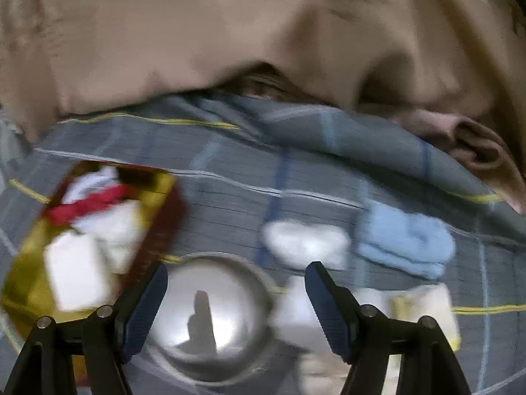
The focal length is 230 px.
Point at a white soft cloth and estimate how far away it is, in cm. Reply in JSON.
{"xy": [298, 244], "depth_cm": 18.4}
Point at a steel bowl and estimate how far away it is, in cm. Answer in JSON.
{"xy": [211, 334], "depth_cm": 14.4}
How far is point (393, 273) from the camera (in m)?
0.186
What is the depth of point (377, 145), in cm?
19.9
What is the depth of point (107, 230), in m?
0.200
